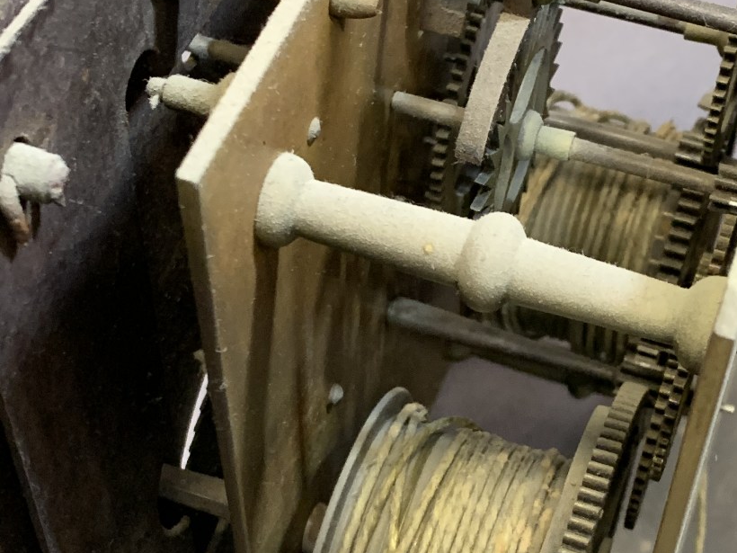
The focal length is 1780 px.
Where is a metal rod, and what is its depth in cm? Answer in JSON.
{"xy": [485, 261], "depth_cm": 19.7}
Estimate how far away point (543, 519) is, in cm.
23.9
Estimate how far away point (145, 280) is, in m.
0.23
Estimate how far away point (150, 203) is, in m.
0.23
